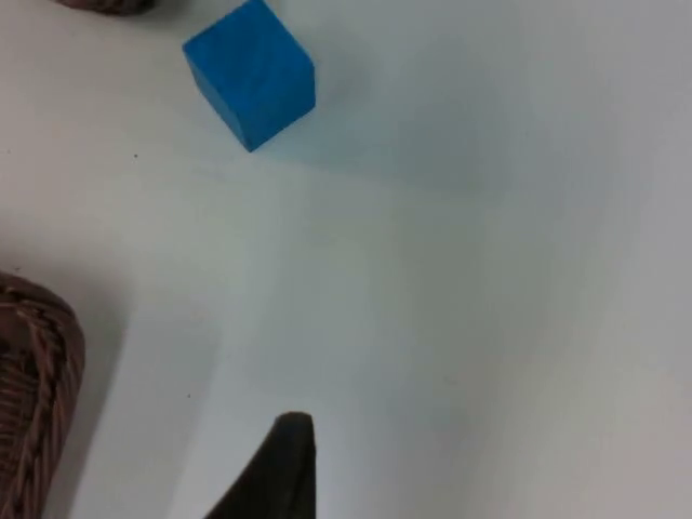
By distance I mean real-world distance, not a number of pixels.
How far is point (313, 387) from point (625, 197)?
0.208m

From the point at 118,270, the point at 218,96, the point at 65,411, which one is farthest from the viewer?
the point at 118,270

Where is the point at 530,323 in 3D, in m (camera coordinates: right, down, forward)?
(0.102, 0.025, 0.363)

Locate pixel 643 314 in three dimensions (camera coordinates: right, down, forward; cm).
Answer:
(16.5, 2.0, 36.6)

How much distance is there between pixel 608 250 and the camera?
14.70 inches

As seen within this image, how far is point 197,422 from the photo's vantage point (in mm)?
347

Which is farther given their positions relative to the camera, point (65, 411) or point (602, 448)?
point (602, 448)

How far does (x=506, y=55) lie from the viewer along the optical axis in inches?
15.63

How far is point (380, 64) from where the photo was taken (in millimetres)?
394

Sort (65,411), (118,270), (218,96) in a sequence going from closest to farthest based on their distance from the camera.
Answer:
(65,411) → (218,96) → (118,270)

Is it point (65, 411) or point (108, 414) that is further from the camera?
point (108, 414)

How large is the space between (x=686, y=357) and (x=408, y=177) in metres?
0.181

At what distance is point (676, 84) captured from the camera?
15.58 inches

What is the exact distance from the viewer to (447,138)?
1.263 feet

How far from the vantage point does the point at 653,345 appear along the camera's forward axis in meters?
0.363

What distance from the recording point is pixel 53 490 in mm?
338

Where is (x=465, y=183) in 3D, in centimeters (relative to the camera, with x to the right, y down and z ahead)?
(7.0, -5.4, 37.9)

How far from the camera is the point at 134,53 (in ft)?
1.281

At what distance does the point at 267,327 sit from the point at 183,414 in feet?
0.207

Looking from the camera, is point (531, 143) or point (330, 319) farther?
point (531, 143)

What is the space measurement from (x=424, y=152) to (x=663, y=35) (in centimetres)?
16.6

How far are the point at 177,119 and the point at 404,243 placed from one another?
149mm
